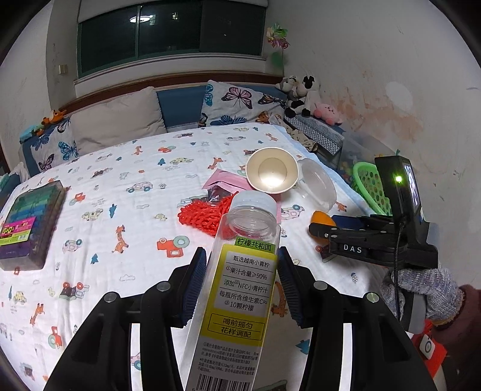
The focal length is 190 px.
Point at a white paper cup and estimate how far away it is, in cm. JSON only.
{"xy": [271, 168], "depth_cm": 26.2}
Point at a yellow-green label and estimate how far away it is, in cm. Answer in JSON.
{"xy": [243, 242], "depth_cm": 10.9}
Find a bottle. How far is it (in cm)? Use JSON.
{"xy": [226, 334], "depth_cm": 7.2}
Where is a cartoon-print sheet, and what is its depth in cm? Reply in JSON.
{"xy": [119, 236], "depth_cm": 22.8}
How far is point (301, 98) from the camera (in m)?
1.17
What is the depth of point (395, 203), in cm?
12.7
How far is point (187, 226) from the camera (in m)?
0.26
